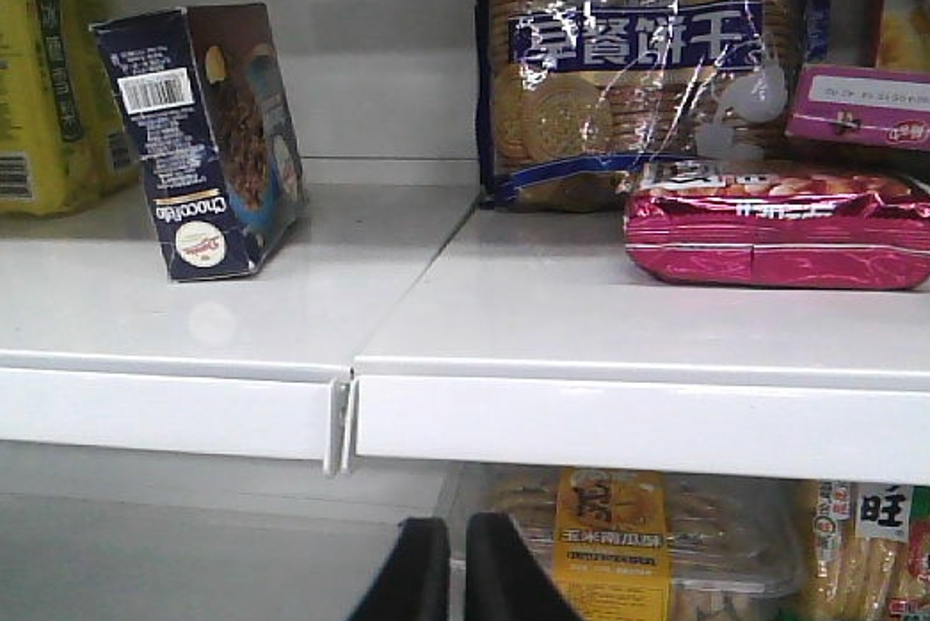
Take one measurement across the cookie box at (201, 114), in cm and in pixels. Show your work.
Actual size: about 11.8 cm
Edges: (177, 9), (239, 274)
Size in pixels = sqrt((239 - 177)^2 + (274 - 9)^2) = 272 px
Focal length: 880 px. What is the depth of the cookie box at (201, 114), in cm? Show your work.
Depth = focal length * actual size / size in pixels = 880 * 11.8 / 272 = 38.2 cm
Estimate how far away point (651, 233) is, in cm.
35.9
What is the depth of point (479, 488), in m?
0.65
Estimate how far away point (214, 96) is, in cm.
40.5
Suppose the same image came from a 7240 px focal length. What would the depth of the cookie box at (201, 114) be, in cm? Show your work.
Depth = focal length * actual size / size in pixels = 7240 * 11.8 / 272 = 314.1 cm
